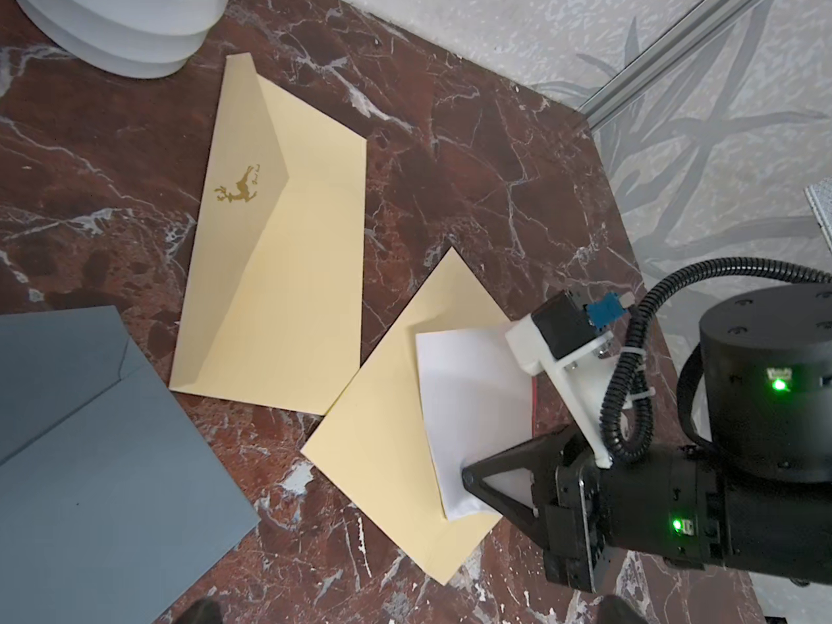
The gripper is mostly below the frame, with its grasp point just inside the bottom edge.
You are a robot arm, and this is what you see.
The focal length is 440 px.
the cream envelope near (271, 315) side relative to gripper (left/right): left
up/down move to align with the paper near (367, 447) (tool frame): down 8.3 centimetres
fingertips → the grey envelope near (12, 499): 18.1 centimetres
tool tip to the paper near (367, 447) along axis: 17.1 centimetres
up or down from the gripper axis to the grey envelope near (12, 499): down
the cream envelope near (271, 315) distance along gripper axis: 19.1 centimetres
